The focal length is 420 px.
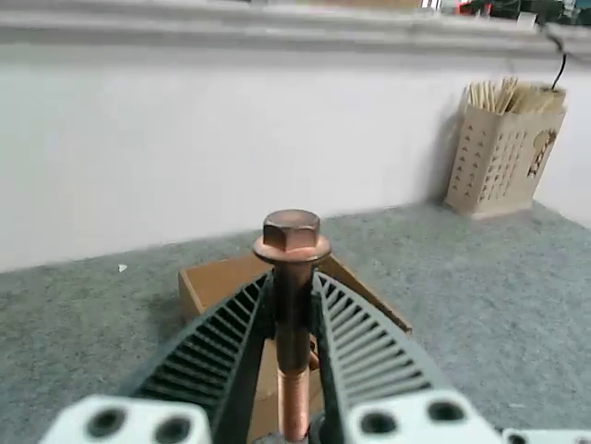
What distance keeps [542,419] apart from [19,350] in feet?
1.441

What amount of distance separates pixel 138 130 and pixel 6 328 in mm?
224

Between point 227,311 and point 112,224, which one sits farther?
point 112,224

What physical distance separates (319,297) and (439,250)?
0.483 metres

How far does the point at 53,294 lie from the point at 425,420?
0.441 meters

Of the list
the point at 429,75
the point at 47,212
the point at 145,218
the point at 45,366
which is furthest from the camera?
the point at 429,75

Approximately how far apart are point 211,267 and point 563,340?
362 mm

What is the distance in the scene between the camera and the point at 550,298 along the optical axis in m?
0.485

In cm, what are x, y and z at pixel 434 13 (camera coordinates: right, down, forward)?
(17.6, -26.4, 53.2)

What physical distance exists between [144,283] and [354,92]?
1.140 feet

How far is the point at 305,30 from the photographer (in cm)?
45.5

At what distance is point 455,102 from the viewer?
63.3cm

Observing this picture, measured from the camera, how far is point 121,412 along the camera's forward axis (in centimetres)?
7.5

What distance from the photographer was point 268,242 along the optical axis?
4.52 inches

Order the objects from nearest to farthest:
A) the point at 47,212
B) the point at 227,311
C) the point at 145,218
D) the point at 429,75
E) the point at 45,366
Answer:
the point at 227,311 < the point at 45,366 < the point at 47,212 < the point at 145,218 < the point at 429,75

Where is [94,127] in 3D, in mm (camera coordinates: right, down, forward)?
(-203, -95, 422)

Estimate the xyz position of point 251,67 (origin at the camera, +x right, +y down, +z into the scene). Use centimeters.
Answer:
(-5.0, -17.2, 46.6)

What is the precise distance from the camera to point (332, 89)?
1.728ft

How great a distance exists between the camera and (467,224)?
2.077ft

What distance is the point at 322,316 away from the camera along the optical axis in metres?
0.104

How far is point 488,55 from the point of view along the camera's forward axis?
62.0 cm

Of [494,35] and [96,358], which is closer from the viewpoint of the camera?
[96,358]

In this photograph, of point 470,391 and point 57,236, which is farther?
point 57,236
